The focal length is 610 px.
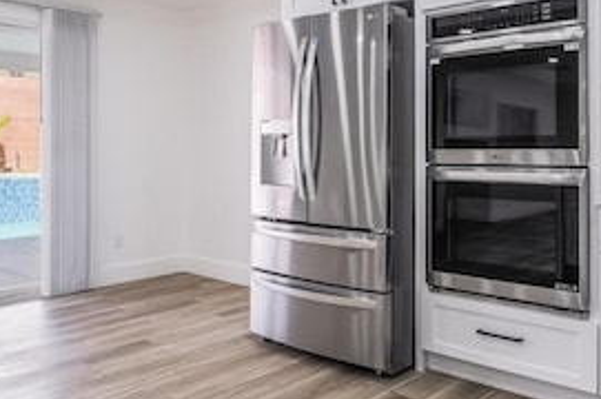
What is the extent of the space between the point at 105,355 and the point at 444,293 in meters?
1.88

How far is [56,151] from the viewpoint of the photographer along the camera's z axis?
482 cm

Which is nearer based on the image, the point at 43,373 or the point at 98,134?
the point at 43,373

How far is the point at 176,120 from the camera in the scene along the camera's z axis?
5.63 meters

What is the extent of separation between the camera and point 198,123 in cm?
563

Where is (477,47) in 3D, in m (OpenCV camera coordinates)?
(0.85, -0.73, 2.79)

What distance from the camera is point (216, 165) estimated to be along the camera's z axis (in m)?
5.44

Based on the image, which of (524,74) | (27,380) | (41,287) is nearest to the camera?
(524,74)

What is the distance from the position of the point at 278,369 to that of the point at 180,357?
56cm

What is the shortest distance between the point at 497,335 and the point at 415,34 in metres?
1.53

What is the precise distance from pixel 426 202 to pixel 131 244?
3181 millimetres

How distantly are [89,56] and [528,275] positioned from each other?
382 centimetres

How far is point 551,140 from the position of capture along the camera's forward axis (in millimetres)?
2585

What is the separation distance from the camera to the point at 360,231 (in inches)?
125

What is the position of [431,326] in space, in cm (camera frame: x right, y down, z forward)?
(67, 63, 313)

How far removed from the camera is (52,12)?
186 inches

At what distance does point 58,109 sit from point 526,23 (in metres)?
3.61

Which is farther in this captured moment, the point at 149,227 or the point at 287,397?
the point at 149,227

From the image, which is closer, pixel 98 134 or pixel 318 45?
pixel 318 45

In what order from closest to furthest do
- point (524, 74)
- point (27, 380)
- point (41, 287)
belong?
point (524, 74)
point (27, 380)
point (41, 287)

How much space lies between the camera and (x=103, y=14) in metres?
5.06

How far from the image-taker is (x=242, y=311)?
439cm

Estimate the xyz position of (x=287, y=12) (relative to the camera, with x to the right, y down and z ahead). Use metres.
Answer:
(-0.07, -1.17, 3.67)
